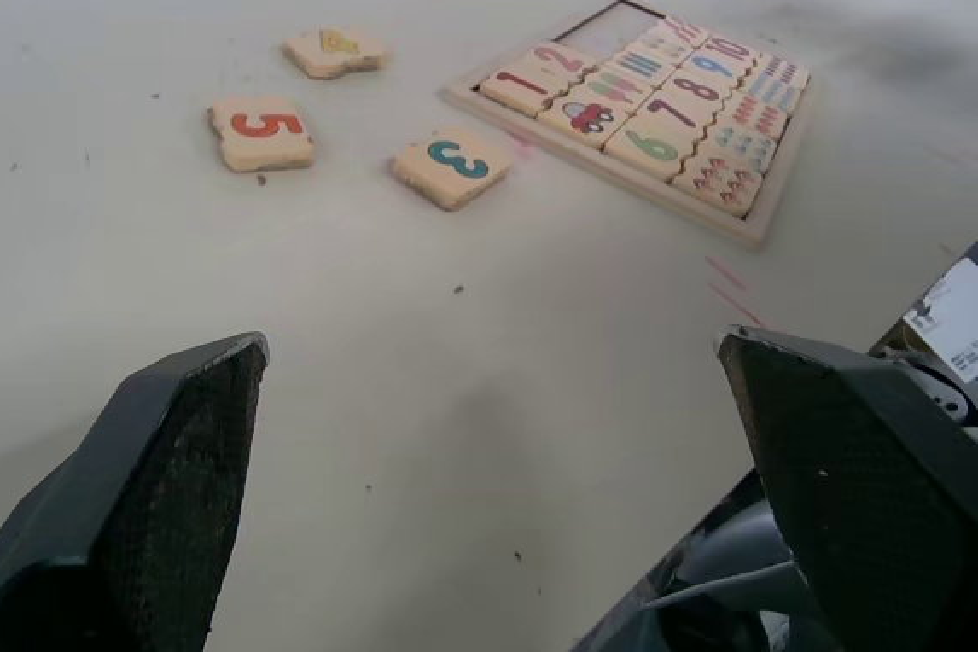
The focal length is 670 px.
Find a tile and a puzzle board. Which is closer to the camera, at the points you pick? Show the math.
Tile: at (453, 164), depth ≈ 21.7 cm
Puzzle board: at (668, 108), depth ≈ 28.4 cm
Compare the depths: 21.7 < 28.4
Closer: tile
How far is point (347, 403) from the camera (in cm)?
14.6
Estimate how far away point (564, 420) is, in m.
0.155
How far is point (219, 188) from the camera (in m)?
0.189
